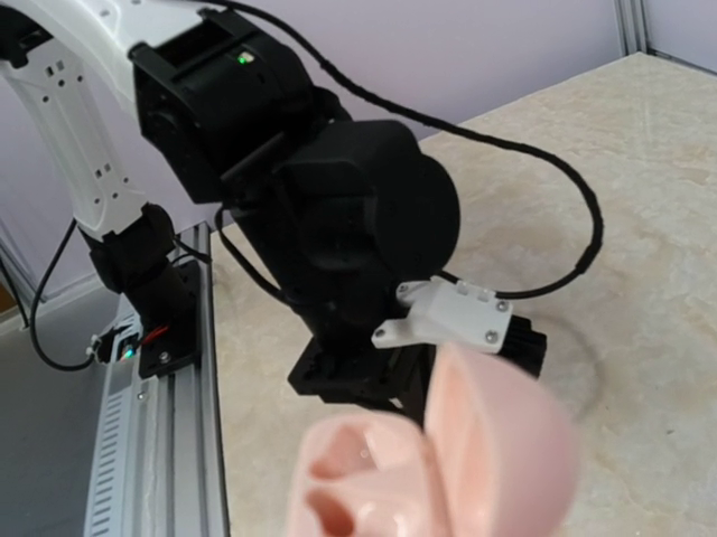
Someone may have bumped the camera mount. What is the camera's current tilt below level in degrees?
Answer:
33
